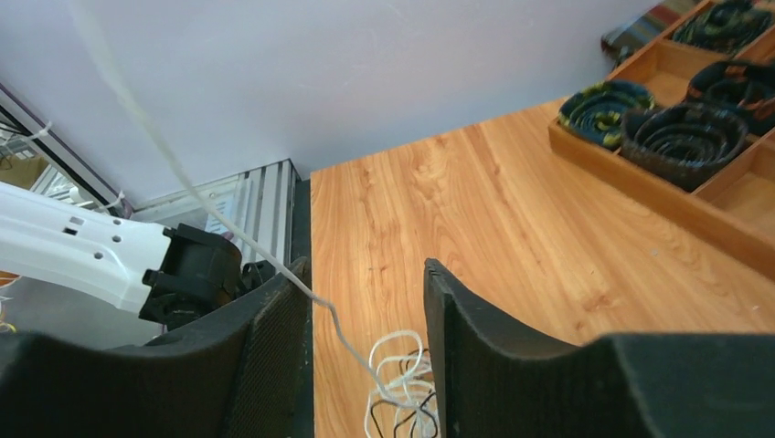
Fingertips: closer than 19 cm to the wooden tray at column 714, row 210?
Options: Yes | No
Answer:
No
